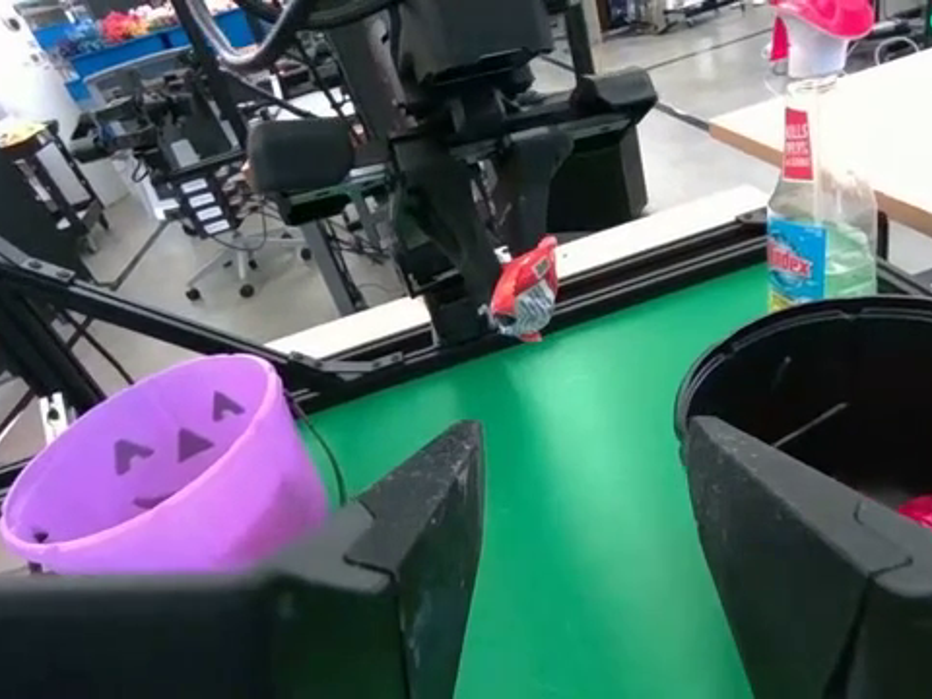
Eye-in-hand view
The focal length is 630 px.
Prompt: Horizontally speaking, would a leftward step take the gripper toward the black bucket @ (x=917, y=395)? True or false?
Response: False

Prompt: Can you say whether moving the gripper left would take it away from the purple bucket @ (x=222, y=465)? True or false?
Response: False

